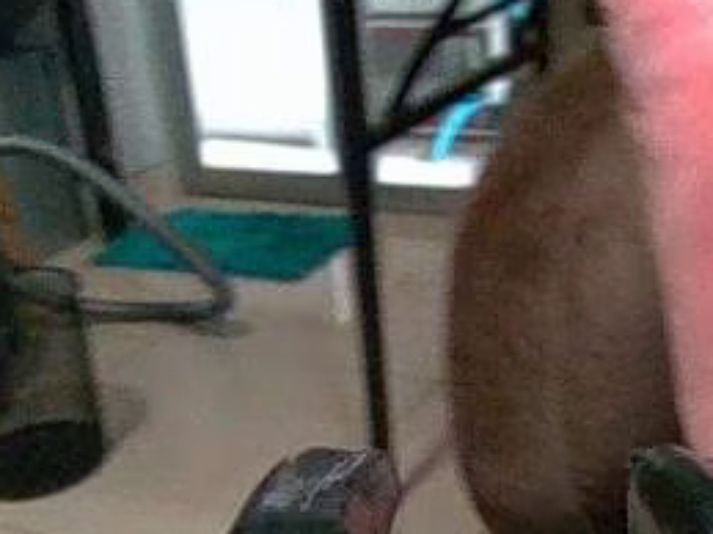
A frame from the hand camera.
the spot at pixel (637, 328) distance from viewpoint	0.64 m.
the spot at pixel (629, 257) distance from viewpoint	0.64 m.
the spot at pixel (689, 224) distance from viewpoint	0.59 m.
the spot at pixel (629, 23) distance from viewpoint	0.60 m.
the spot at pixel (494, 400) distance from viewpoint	0.67 m.
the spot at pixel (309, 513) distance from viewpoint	0.08 m.
